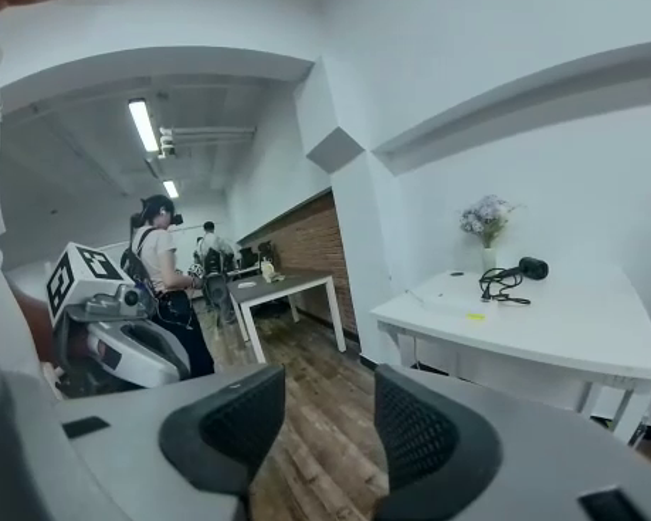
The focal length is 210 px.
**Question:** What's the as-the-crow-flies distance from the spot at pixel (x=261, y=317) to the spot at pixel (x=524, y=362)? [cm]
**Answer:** 350.6 centimetres

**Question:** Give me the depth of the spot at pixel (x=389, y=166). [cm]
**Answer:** 124.5 centimetres

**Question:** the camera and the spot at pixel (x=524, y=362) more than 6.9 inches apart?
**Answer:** yep

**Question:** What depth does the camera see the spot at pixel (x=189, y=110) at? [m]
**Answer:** 2.483 metres

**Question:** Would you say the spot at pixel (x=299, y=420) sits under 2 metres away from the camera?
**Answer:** yep

